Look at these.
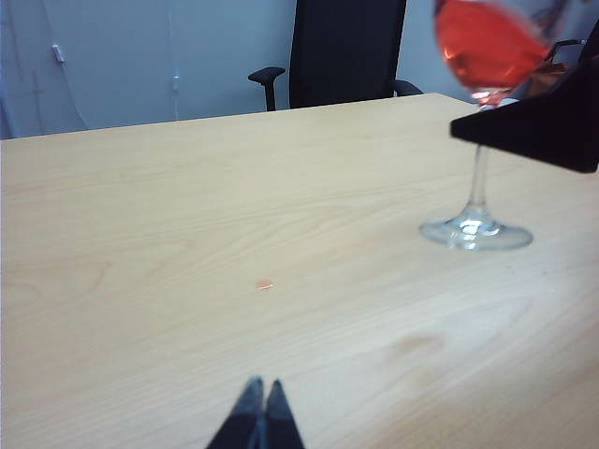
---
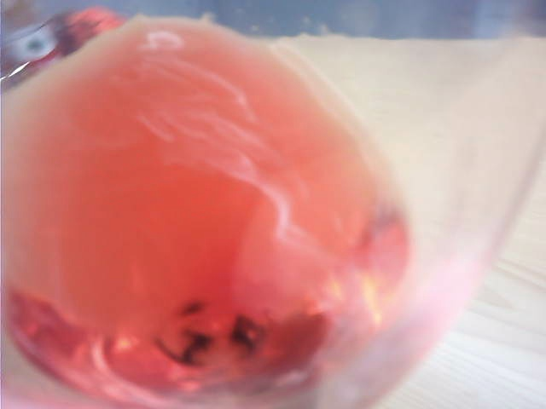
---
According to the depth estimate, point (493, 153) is 0.366 m from the camera.
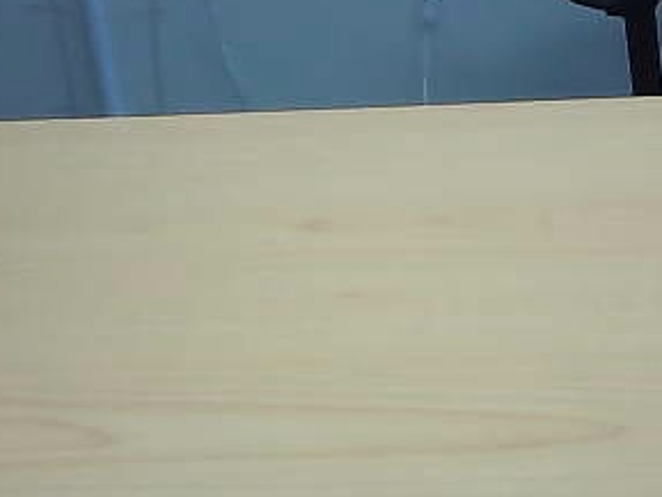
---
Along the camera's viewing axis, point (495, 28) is 2.079 m out.
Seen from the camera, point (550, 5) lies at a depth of 2.051 m.
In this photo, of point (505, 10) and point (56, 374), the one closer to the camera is point (56, 374).
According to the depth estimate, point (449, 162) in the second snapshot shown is 0.365 m from the camera.
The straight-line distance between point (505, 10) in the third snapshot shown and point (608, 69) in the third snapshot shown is 0.249 m.
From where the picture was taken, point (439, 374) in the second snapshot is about 0.231 m away.
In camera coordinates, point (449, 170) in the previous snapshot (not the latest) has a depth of 0.354 m.
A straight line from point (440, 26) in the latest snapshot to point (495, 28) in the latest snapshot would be 0.111 m long.
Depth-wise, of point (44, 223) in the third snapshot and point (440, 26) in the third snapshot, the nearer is point (44, 223) in the third snapshot.
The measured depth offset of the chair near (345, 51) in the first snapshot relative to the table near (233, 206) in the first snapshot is 1.572 m.
